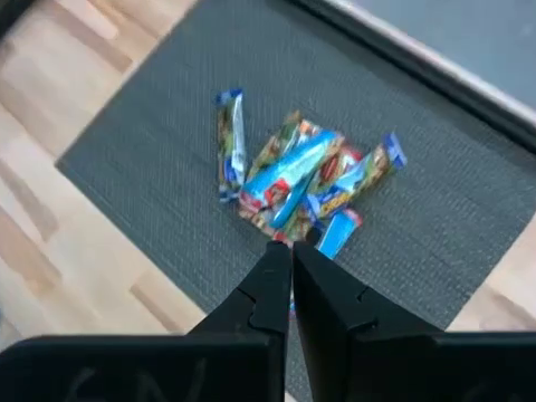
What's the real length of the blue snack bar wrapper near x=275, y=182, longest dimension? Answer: Approximately 12.4 cm.
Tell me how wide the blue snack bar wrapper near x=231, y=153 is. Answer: Something like 3.1 cm.
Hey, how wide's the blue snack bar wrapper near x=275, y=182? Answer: The blue snack bar wrapper near x=275, y=182: about 3.2 cm.
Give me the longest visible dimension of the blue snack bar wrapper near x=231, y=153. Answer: Probably 13.2 cm.
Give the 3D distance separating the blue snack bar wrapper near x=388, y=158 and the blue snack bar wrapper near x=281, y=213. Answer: Best guess: 12.6 cm.
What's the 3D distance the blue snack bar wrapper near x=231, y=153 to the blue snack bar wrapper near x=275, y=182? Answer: Looks like 7.3 cm.
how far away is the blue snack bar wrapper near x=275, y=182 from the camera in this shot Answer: Roughly 37.3 cm.
